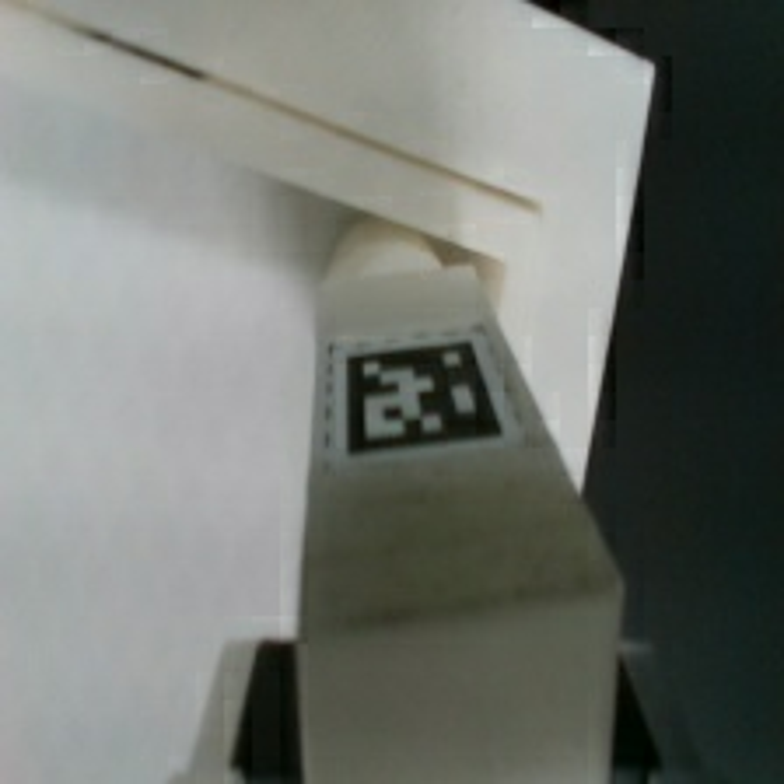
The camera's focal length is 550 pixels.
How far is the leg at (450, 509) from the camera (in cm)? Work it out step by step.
Physical size ≈ 3.1 cm
Edges: (308, 499), (591, 519)
Apparent size = √((591 − 308)² + (519 − 499)²) = 284 px
Distance from the camera = focal length × physical size / apparent size = 550 × 3.1 / 284 = 6.0 cm
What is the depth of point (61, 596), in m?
0.14
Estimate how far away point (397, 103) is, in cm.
10.6
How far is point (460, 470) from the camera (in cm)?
6.5
